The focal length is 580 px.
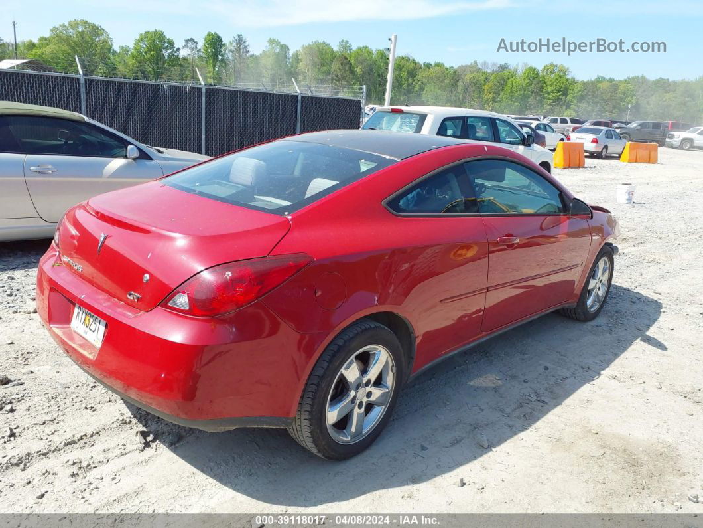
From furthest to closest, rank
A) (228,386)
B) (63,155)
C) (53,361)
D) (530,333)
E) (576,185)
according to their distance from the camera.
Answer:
1. (576,185)
2. (63,155)
3. (530,333)
4. (53,361)
5. (228,386)

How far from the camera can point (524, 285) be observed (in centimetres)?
399

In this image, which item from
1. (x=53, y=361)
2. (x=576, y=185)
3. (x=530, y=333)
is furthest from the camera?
(x=576, y=185)

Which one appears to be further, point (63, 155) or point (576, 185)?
point (576, 185)

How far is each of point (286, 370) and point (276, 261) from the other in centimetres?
48

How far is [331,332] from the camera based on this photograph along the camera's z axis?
264 centimetres

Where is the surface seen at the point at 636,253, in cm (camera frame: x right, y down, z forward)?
(390, -15, 802)

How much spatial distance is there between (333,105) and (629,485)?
1608 cm

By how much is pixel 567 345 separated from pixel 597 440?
1403 millimetres

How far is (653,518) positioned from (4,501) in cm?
291

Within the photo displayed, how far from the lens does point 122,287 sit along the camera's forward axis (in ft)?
8.47

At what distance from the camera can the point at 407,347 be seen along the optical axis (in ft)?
10.5

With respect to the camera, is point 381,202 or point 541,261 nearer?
point 381,202

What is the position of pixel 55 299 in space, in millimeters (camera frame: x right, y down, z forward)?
(-1486, 180, 2936)

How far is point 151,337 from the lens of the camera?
2391mm

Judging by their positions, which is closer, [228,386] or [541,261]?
[228,386]

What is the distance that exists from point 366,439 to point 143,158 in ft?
15.4

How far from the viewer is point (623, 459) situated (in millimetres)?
3187

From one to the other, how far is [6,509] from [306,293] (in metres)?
1.53

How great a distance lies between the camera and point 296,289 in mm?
2516

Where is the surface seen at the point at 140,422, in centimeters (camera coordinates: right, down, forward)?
(-113, 85, 315)

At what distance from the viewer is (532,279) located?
4.07 m

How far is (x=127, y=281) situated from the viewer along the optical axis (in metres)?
2.56
